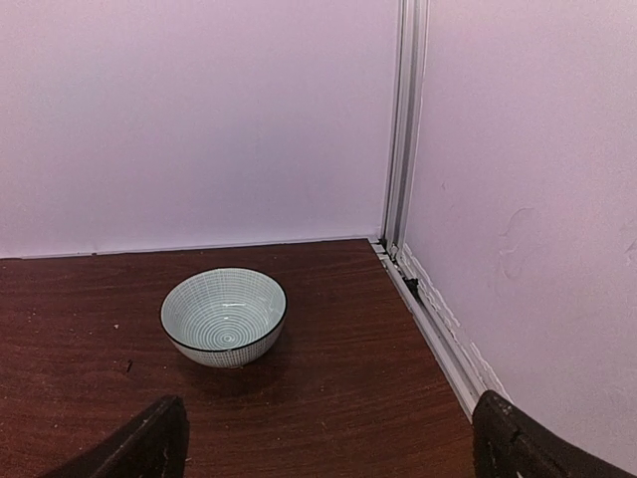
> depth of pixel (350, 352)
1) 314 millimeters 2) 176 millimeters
1
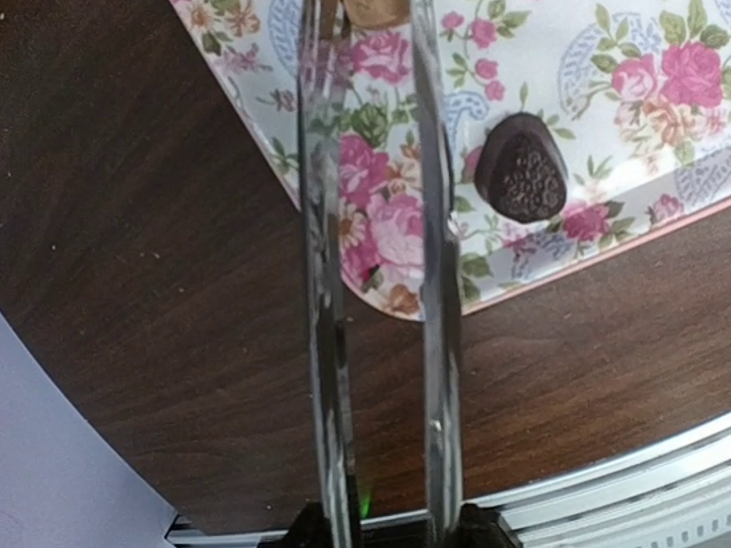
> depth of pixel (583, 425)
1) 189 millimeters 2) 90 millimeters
1
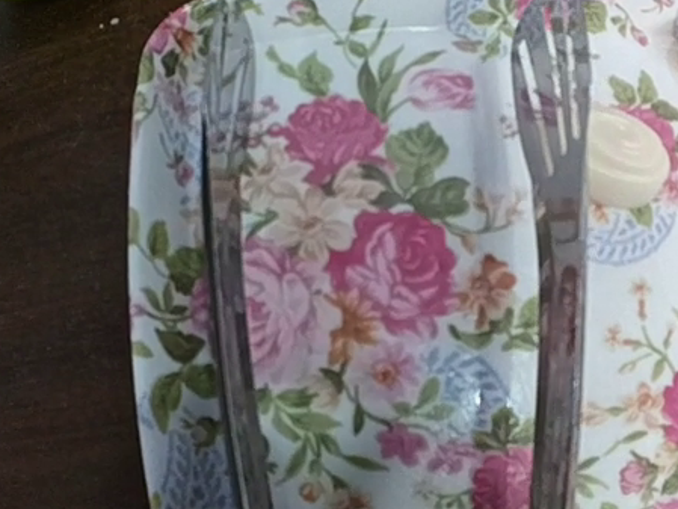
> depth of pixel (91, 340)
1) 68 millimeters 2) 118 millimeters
2
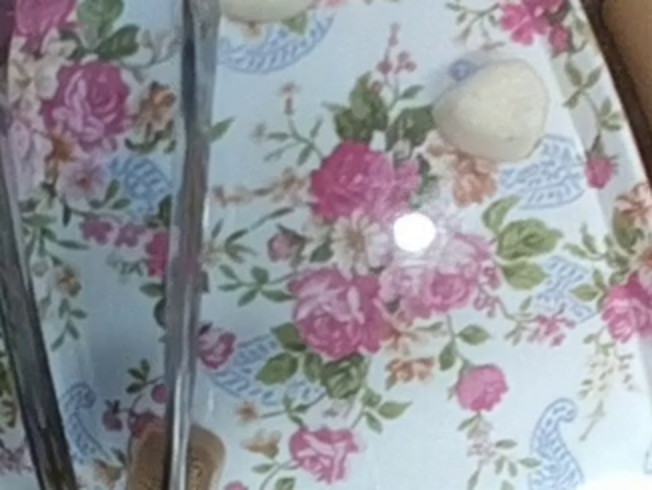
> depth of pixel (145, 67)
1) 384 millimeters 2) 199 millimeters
2
